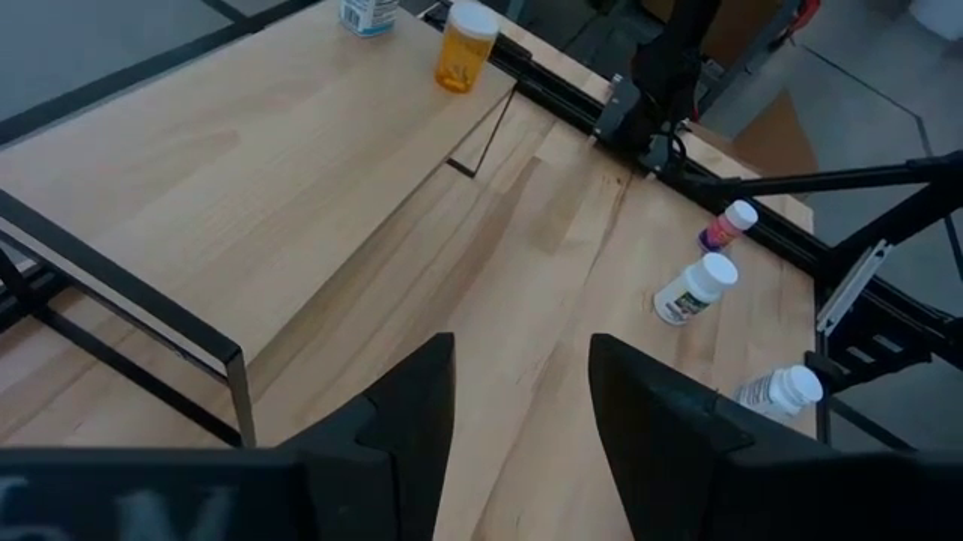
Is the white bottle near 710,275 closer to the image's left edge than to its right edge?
No.

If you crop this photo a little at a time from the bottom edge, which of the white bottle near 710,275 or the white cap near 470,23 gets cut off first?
The white bottle.

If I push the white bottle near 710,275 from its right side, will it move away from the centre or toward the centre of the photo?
Toward the centre.

